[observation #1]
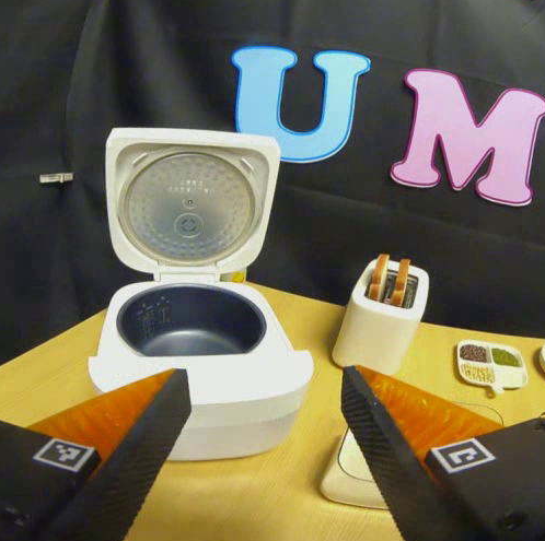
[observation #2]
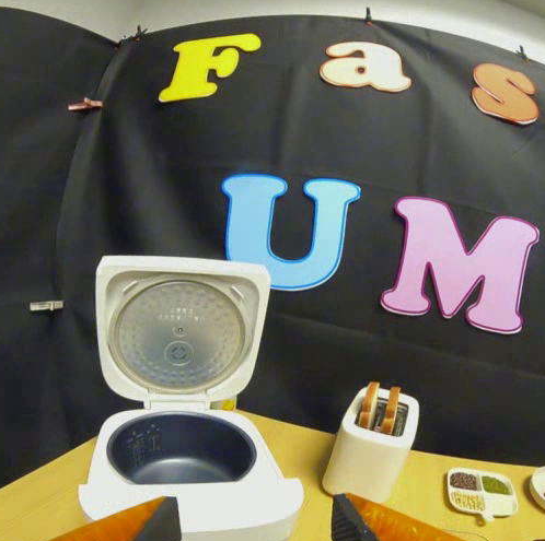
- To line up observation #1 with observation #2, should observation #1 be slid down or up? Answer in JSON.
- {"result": "down"}
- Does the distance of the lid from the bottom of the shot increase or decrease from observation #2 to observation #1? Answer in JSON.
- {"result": "increase"}
